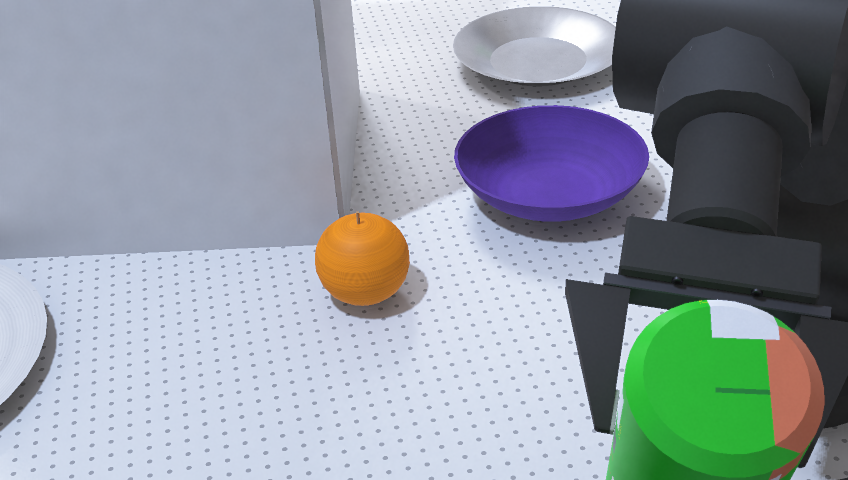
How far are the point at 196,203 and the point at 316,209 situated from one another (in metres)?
0.10

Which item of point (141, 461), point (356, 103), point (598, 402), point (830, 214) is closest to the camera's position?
point (598, 402)

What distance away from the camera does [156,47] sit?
2.736 feet

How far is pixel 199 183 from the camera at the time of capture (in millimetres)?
905

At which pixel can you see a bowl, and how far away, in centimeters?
(551, 161), 101.9 centimeters

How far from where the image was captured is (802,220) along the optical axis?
68.4 centimetres

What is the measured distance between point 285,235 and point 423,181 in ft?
0.48

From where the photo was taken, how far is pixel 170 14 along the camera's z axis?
2.685 ft

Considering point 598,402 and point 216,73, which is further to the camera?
point 216,73

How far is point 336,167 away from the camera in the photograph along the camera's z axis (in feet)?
2.96

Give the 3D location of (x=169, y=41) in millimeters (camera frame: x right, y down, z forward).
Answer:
(-188, -147, 831)

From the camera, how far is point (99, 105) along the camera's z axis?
862 mm

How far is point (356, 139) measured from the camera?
3.535ft

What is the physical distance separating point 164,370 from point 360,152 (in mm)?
321

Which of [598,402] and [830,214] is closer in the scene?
[598,402]

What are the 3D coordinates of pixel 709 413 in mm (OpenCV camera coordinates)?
(99, 60, 389)

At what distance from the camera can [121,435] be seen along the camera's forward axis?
0.77 meters

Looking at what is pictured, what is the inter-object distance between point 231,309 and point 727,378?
54.6cm
